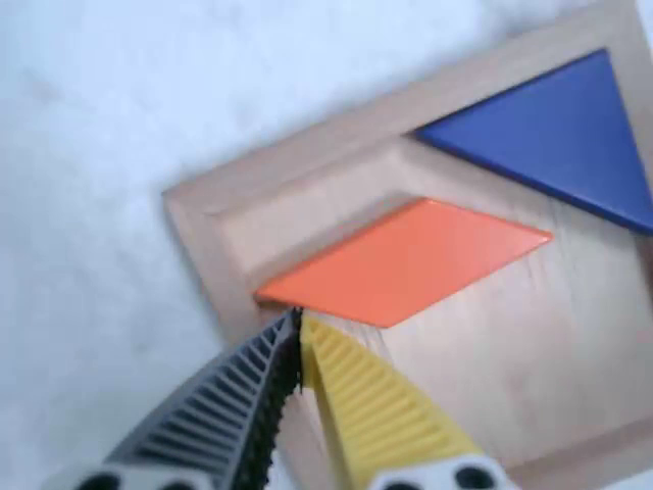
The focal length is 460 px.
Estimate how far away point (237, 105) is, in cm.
11.9
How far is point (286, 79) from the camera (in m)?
0.119
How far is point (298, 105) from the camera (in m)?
0.120
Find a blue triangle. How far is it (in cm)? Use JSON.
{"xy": [547, 134], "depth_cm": 11.5}
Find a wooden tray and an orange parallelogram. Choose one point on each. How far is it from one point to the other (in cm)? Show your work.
Wooden tray: pixel (295, 173), depth ~ 11.5 cm
Orange parallelogram: pixel (408, 259), depth ~ 11.9 cm
Offset in the image plane ~ 3.6 cm
Depth offset = 11.9 - 11.5 = 0.4 cm
Total distance = sqrt(offset in the image plane**2 + depth offset**2) = sqrt(3.6**2 + 0.4**2) = 3.6 cm
